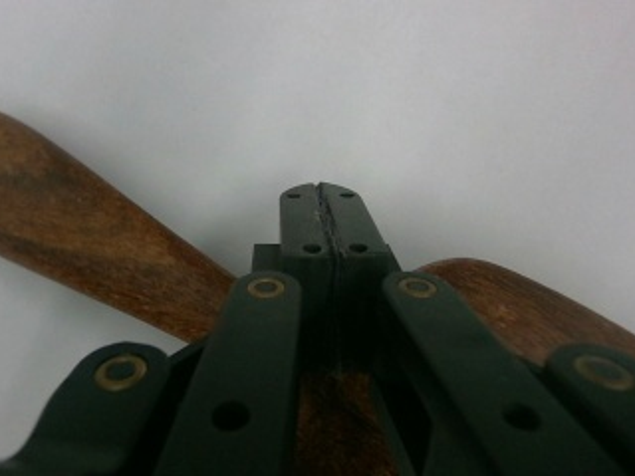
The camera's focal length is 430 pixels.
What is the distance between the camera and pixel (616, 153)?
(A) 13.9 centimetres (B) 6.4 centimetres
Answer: A
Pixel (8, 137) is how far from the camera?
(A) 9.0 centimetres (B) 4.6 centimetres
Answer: A
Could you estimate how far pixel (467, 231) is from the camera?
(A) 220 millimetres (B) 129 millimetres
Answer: B
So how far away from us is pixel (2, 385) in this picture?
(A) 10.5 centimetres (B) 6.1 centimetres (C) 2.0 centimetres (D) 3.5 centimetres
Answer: A
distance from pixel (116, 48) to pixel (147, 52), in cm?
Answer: 0.8 centimetres
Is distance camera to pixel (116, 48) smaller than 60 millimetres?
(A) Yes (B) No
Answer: B
